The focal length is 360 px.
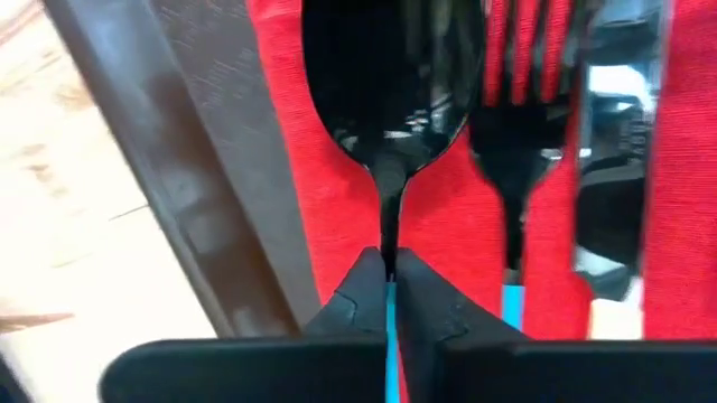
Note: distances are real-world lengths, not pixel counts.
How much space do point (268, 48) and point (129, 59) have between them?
0.054 meters

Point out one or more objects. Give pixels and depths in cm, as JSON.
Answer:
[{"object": "spoon", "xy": [385, 77], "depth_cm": 8.5}, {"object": "napkin", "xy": [672, 168], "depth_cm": 8.9}, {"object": "knife blade", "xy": [612, 157], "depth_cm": 9.3}, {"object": "fork", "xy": [527, 101], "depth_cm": 9.4}]

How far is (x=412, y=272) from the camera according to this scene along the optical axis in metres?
0.086

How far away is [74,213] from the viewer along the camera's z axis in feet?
0.562

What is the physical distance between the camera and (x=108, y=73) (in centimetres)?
12.4

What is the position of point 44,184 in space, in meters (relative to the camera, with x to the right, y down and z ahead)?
(-0.150, -0.010, 0.170)

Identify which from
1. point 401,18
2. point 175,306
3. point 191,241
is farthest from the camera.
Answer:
point 175,306

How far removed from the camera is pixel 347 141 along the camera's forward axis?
9.2 cm

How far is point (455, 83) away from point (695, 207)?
70mm

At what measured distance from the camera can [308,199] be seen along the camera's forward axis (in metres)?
0.121

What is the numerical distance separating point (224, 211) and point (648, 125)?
135 millimetres

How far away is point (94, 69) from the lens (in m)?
0.124

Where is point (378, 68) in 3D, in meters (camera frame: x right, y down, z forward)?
(0.004, -0.032, 0.085)

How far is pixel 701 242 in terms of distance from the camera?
0.306ft

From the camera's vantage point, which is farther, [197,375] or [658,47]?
[658,47]

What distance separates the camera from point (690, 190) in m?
0.090

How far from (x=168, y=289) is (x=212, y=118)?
91mm

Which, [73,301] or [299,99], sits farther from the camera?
[73,301]
